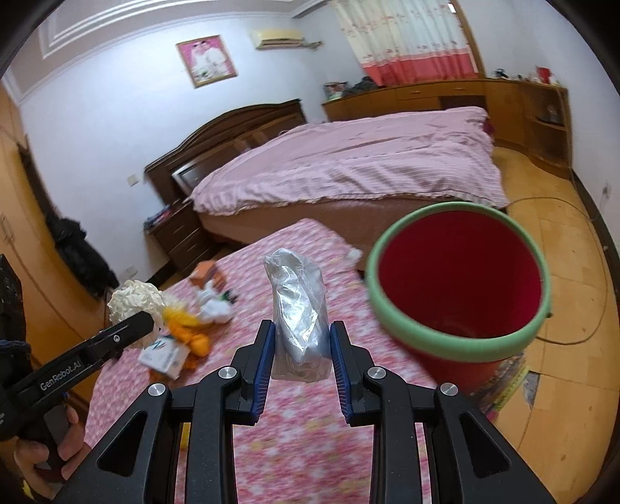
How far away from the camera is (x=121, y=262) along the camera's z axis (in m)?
1.65

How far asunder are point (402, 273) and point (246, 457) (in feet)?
1.02

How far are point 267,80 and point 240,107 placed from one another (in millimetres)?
613

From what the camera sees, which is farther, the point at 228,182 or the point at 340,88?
the point at 340,88

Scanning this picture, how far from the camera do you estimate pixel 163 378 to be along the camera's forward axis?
0.28m

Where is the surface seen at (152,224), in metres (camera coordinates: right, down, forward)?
(-1.257, -0.333, 1.669)

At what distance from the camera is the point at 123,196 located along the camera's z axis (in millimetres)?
1565

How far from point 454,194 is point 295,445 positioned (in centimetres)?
65.4

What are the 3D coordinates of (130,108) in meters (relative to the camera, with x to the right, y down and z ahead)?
(-1.566, -1.405, 1.367)

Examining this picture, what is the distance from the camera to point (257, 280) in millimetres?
396

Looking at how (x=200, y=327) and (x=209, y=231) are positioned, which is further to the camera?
(x=209, y=231)

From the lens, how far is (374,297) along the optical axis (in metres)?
0.24

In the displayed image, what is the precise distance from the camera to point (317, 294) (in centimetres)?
12.6

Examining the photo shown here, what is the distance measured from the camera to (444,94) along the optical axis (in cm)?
184.0

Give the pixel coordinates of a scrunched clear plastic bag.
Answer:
(298,310)

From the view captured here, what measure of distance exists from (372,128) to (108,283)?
221.4cm

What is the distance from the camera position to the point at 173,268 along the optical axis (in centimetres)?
200.4

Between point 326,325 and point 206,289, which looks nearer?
point 326,325
